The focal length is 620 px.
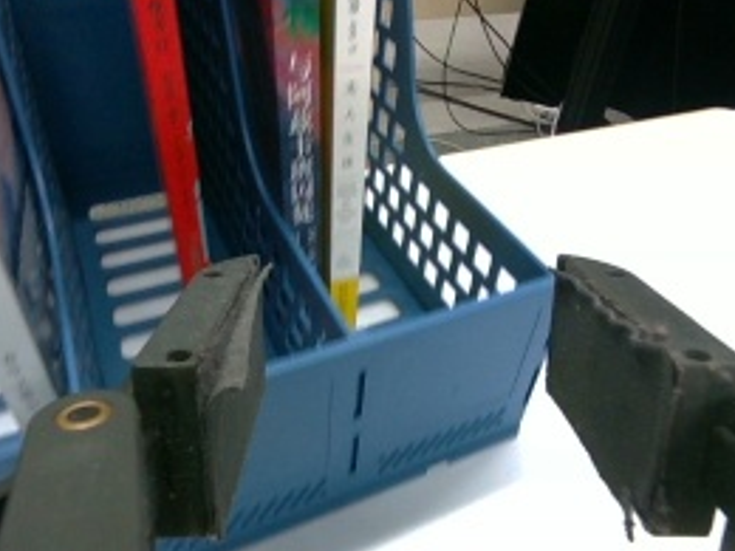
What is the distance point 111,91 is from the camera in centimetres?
35.5

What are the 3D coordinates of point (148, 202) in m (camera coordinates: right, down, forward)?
(-0.141, -0.047, 0.390)

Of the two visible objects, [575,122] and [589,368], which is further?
[575,122]

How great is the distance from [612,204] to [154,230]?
1.008ft

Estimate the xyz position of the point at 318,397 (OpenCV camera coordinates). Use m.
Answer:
(-0.016, 0.039, 0.196)

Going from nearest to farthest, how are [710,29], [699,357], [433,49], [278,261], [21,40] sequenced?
[699,357], [278,261], [21,40], [710,29], [433,49]

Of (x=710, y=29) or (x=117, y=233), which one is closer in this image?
(x=117, y=233)

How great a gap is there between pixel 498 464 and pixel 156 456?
0.221 metres

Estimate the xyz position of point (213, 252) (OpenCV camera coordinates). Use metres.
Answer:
(-0.089, -0.013, 0.352)

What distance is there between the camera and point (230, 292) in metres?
0.089

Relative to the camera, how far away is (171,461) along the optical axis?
0.072m

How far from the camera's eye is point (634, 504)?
3.10 inches

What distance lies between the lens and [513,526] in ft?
0.813

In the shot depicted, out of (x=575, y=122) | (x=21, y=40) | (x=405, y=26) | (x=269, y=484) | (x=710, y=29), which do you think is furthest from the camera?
(x=575, y=122)

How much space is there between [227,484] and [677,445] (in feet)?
0.181

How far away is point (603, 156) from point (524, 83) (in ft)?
4.059

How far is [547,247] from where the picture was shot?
38.8 cm

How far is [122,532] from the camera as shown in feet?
0.171

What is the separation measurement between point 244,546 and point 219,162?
0.185 meters

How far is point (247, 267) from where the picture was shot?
9.7 centimetres

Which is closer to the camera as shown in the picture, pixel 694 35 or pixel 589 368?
pixel 589 368

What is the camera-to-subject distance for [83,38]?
33.0cm

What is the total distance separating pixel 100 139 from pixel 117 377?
161 mm
